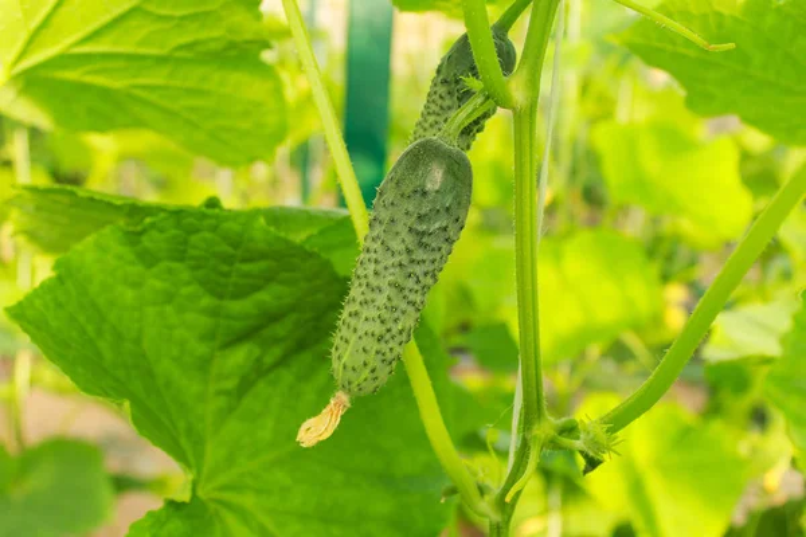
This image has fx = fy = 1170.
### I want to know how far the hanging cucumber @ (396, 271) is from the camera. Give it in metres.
That's 0.332 m.

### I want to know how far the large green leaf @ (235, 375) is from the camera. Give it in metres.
That's 0.409 m.

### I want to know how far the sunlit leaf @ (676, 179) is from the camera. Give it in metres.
That's 0.737 m.

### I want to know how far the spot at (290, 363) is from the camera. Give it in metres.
That's 0.416 m.

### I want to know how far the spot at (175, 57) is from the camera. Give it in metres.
That's 0.464 m.

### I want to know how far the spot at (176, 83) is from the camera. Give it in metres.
That's 0.476 m.

